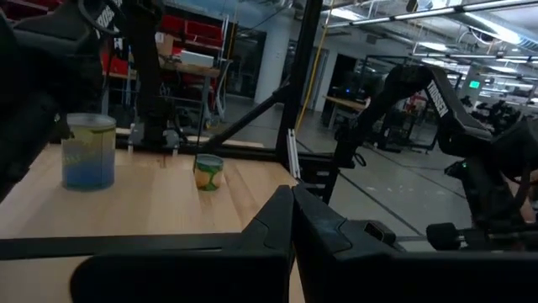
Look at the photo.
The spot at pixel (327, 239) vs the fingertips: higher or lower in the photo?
Lower.

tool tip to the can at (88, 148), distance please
Approximately 0.411 metres.

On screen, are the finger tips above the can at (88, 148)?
No.

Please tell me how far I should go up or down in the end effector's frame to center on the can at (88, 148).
Down by 0.075 metres.

